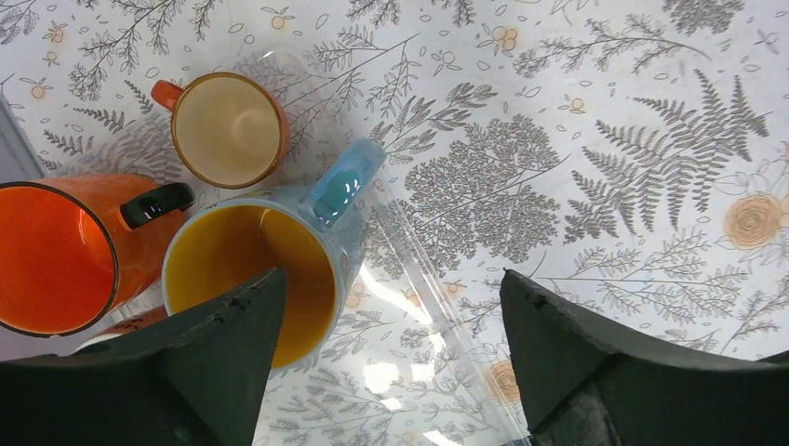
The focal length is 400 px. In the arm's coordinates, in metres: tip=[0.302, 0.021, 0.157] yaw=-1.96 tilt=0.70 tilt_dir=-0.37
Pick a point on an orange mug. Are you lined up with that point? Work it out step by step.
Orange mug: at (56, 246)
Going straight down, the gripper lands at: (396, 218)
Gap right in the picture ≈ -0.226 m
Gap up in the picture ≈ -0.016 m
Picture right, in the arm's axes = (cos(yaw), sin(yaw)) = (cos(-1.96), sin(-1.96)) = (-0.379, -0.925)
Picture up, in the arm's axes = (-sin(yaw), cos(yaw)) = (0.925, -0.379)
Move = gap right · picture right + gap up · picture up = -0.226 · (-0.379, -0.925) + (-0.016) · (0.925, -0.379) = (0.071, 0.215) m
New position = tip + move = (0.302, 0.021) + (0.071, 0.215) = (0.373, 0.236) m
Distance to move = √(0.071² + 0.215²) = 0.226 m
Lined up (within 0.02 m)? 0.226 ≥ 0.02, so no
